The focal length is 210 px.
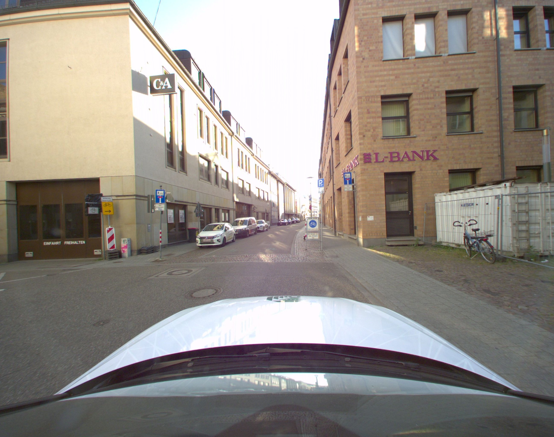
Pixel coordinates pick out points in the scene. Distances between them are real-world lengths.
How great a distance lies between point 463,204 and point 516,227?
1.77 meters

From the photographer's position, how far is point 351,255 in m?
8.46

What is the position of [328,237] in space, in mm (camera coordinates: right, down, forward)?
(3583, 1492, 15640)

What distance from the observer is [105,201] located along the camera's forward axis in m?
9.98

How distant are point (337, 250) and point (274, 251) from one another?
2.97 metres

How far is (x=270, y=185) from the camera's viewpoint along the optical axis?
151ft

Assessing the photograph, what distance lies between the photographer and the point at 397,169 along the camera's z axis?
32.8 feet

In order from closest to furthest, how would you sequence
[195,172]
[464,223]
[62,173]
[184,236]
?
[464,223] → [62,173] → [184,236] → [195,172]

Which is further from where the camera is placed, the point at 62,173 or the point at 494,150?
the point at 62,173

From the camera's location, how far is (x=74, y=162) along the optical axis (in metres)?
10.5

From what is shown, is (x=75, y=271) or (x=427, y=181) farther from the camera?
(x=427, y=181)

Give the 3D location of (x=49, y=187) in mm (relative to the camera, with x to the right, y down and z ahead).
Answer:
(-12299, -1577, 11038)

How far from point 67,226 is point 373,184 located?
15943 mm

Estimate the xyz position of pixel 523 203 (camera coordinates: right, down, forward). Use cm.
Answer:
(758, -44, 646)

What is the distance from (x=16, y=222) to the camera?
1093 cm

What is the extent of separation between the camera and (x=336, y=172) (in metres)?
15.8

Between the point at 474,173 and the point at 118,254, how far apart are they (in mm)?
17741

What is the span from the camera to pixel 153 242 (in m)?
11.6

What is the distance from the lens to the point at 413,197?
1025 centimetres

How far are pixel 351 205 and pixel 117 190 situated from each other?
1276cm

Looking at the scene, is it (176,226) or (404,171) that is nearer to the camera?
(404,171)

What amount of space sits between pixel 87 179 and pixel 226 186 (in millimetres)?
13734

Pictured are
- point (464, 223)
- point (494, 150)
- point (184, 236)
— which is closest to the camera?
point (464, 223)
